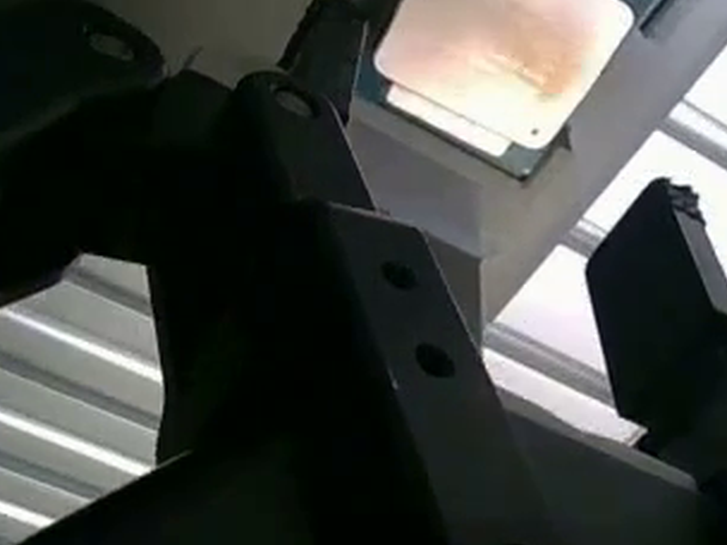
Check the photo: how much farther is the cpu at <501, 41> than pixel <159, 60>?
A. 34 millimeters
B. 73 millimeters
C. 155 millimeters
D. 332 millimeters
B.
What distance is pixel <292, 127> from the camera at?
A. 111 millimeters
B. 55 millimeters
A.
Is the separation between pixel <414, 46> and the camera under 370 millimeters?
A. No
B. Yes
B.
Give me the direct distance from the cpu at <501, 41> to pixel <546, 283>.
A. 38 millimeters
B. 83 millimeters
B.
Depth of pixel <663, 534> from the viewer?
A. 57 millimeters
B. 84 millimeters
B.
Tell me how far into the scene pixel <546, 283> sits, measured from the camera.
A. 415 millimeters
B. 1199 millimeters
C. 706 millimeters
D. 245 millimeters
D.
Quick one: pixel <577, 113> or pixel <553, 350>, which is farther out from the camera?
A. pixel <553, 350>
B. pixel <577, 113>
A.
